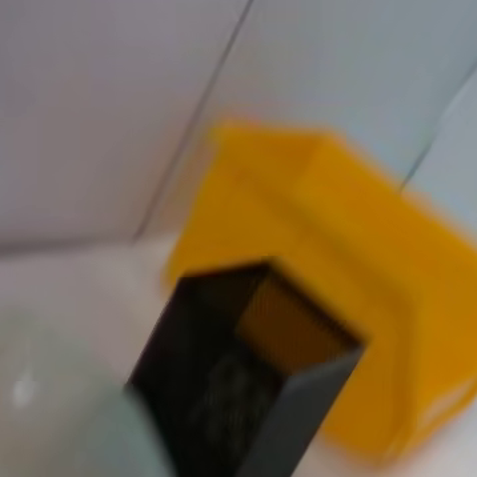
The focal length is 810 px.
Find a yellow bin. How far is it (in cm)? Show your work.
Location: (285, 196)
Endpoints: (201, 187), (474, 397)
Apparent size = sqrt((474 - 201)^2 + (397 - 187)^2) = 344 px
True size ≈ 23.2 cm
Depth = focal length * true size / apparent size = 810 * 23.2 / 344 = 54.6 cm
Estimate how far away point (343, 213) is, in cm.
63.3
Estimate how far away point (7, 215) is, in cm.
48.6
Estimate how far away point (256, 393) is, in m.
0.34
